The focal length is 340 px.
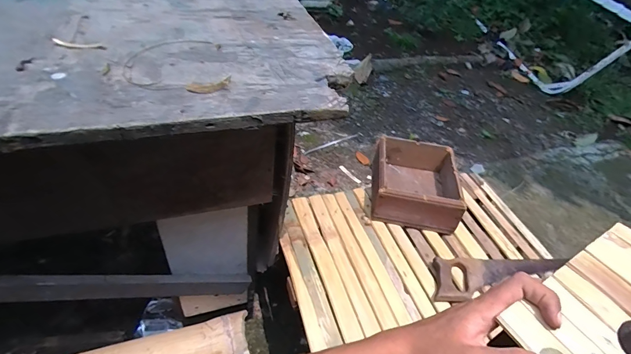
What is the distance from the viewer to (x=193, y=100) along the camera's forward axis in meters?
0.36

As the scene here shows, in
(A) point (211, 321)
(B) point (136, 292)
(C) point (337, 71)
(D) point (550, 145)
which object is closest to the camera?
(C) point (337, 71)

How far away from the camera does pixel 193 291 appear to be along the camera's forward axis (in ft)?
2.39

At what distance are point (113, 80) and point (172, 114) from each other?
101mm

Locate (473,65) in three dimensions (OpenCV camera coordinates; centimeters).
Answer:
(108.4, -76.5, 231.9)

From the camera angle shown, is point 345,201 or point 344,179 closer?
point 345,201

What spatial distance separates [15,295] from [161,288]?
0.22 m

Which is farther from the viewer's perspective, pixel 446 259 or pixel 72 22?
pixel 446 259

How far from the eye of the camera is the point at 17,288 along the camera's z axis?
0.53m

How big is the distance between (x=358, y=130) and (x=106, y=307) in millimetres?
1261

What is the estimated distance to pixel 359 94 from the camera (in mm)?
2043

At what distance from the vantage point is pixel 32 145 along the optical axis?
30.4 cm

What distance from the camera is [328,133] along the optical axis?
165.0cm

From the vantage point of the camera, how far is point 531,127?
6.252 ft

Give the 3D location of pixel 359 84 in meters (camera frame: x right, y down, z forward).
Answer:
(0.275, -0.572, 2.083)

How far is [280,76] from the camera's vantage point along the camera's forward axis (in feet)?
1.38

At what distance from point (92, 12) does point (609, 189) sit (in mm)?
1907

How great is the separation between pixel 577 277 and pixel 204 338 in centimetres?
73.7

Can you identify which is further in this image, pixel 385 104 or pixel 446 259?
pixel 385 104

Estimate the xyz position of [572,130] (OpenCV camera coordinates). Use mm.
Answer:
(1458, -265, 1913)

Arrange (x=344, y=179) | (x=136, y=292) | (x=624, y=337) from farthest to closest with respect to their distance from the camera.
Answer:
(x=344, y=179)
(x=136, y=292)
(x=624, y=337)

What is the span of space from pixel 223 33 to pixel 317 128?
118.8cm

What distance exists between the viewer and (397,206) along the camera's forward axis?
785 mm
